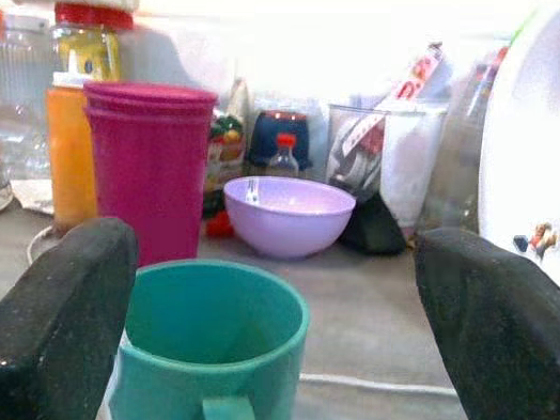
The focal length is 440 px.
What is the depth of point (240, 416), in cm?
12.9
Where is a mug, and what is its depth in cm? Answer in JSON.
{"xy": [203, 385], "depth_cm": 13.2}
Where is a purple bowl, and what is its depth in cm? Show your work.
Position in the image: (300, 216)
Opposite edges: (228, 215), (347, 221)
Span in the image = √((347 − 228)² + (221 − 215)²) = 119 px
Real span ≈ 11.1 cm
Distance = focal length × real span / span in the image = 440 × 11.1 / 119 = 41.0 cm
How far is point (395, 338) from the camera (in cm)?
31.3
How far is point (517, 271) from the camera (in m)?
0.07
